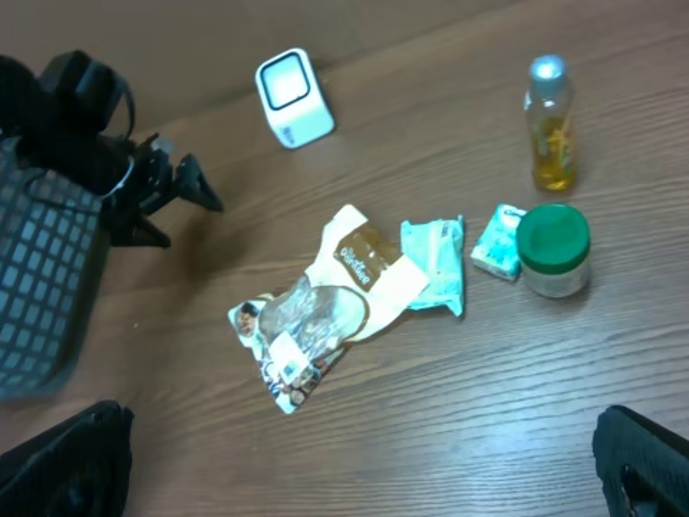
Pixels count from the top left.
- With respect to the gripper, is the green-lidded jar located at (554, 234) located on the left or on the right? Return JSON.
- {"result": "right"}
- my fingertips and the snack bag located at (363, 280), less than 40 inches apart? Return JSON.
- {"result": true}
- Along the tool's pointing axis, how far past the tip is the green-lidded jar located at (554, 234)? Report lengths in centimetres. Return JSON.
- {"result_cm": 32.7}
